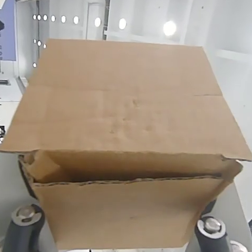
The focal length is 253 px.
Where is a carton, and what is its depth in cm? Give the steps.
Pixel: (124, 108)
Edge pixels: (1, 144), (247, 144)
Size in the image = 247 - 1 = 246 px
Real size: about 8.1 cm
Depth = focal length * real size / size in the image = 253 * 8.1 / 246 = 8.3 cm
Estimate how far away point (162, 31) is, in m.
6.779
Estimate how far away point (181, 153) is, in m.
0.078
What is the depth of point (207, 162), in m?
0.081
